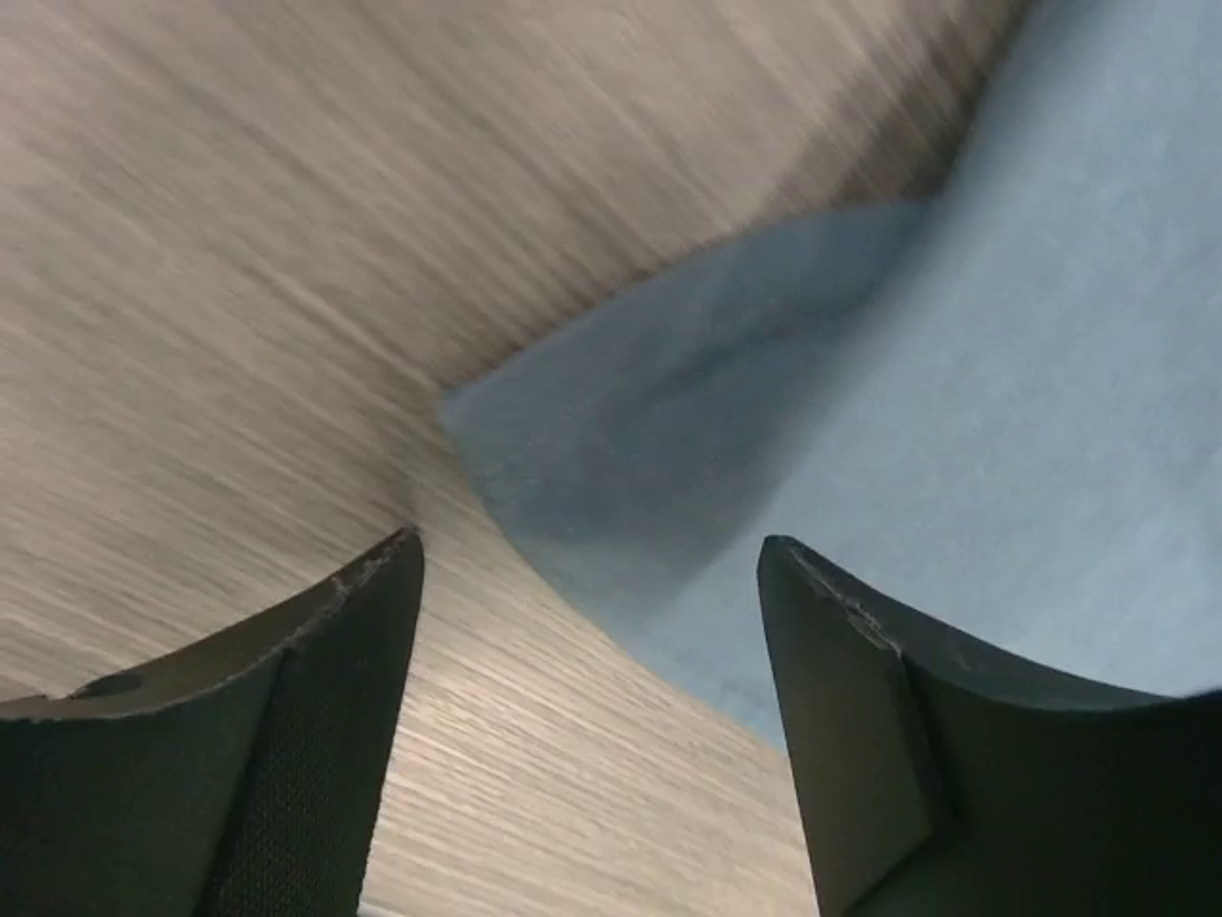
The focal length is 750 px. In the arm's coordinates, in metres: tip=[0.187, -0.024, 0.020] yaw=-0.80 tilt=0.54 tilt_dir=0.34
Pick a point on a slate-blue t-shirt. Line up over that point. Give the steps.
Slate-blue t-shirt: pixel (955, 383)
Where the gripper would land: (583, 529)
Gap right in the picture ≈ 0.084 m
Gap up in the picture ≈ 0.027 m
Picture right, in the arm's axes = (cos(yaw), sin(yaw)) = (cos(-0.80), sin(-0.80)) = (0.697, -0.717)
Picture up, in the arm's axes = (-sin(yaw), cos(yaw)) = (0.717, 0.697)
Move = gap right * picture right + gap up * picture up = 0.084 * (0.697, -0.717) + 0.027 * (0.717, 0.697) = (0.078, -0.041) m
New position = tip + move = (0.187, -0.024) + (0.078, -0.041) = (0.265, -0.065) m
Distance to move = sqrt(0.078^2 + (-0.041)^2) = 0.088 m
Lined up already (within 0.02 m)? 0.088 >= 0.02, so no
